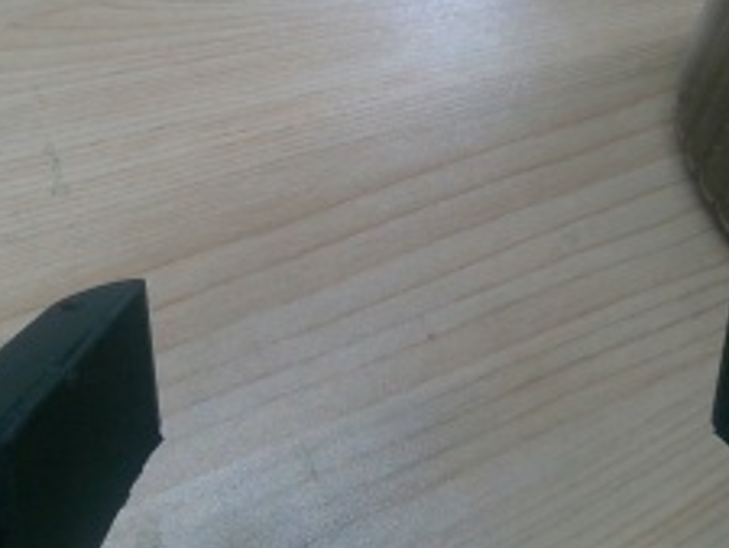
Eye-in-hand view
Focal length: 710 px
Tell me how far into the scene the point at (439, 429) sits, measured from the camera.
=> 15.4 centimeters from the camera.
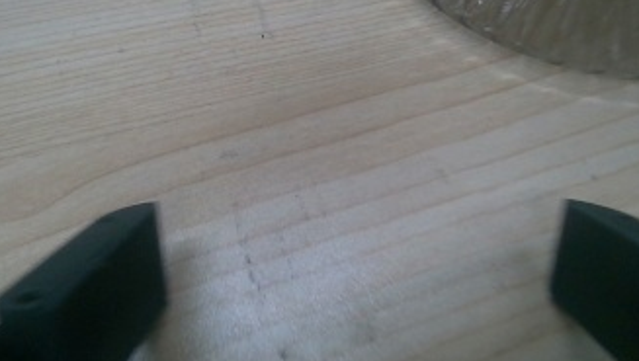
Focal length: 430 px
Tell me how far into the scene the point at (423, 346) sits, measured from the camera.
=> 9.5 centimeters from the camera.
